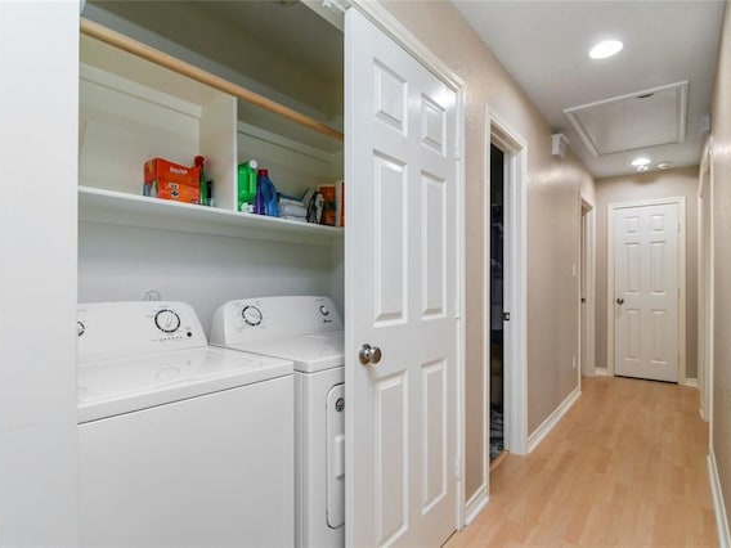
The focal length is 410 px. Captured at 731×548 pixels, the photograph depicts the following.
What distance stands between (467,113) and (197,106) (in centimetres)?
125

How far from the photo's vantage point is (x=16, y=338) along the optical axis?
579 mm

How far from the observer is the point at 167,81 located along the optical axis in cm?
151

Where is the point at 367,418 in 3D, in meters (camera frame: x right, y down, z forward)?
(0.01, 0.48, 1.37)

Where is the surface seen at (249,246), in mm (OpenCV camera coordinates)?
(-542, -129, 1911)

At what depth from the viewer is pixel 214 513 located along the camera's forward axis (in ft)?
3.34

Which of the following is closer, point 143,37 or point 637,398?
point 143,37

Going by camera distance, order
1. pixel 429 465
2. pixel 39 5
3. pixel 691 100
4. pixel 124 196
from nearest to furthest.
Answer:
pixel 39 5 < pixel 124 196 < pixel 429 465 < pixel 691 100

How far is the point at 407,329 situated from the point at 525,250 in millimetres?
1510

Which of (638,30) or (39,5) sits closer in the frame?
(39,5)

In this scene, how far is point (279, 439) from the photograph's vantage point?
1.18 meters

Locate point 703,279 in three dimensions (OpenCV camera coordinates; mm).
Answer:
(3098, 53, 3892)

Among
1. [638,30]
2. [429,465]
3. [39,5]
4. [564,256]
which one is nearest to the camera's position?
[39,5]

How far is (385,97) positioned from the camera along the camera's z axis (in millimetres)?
1437

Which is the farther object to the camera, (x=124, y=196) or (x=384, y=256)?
(x=384, y=256)

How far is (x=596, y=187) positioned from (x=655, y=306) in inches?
60.1

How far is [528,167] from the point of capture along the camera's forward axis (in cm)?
281

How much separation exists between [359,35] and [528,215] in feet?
6.19

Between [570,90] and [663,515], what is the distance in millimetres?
2500

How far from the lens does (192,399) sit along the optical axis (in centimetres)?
99

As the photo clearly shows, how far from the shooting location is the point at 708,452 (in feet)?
9.26

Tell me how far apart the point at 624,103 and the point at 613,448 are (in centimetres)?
237

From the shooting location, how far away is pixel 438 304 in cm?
177
